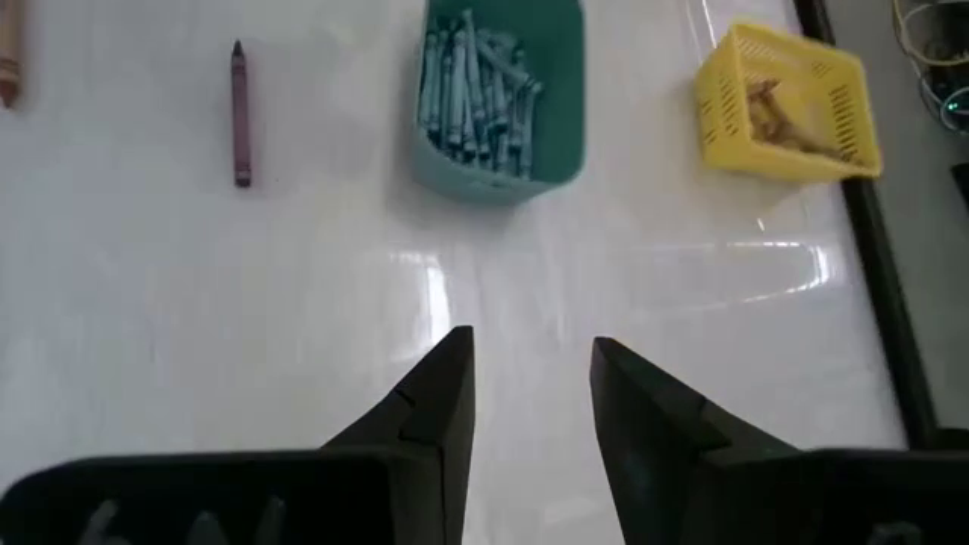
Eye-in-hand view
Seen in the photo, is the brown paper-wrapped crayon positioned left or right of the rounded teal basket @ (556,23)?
left
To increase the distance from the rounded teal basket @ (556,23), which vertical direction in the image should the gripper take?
down
